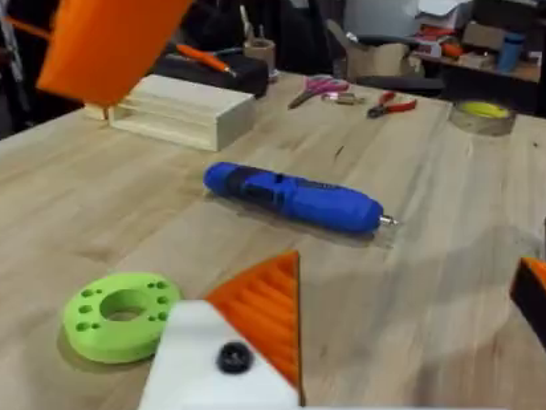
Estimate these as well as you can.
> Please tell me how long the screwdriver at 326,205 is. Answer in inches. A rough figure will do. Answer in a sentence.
In real life, the screwdriver at 326,205 is about 9 in long.
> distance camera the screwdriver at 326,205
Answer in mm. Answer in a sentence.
Along the camera's viewing axis, the screwdriver at 326,205 is 497 mm out.
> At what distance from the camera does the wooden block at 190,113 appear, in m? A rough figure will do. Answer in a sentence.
Relative to the camera, the wooden block at 190,113 sits at a depth of 0.67 m.
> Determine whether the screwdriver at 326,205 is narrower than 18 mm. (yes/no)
no
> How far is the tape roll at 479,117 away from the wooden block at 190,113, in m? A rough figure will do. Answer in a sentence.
The distance separating the tape roll at 479,117 and the wooden block at 190,113 is roughly 0.46 m.
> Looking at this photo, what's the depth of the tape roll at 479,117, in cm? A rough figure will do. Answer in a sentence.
The distance between the lens and the tape roll at 479,117 is 78 cm.
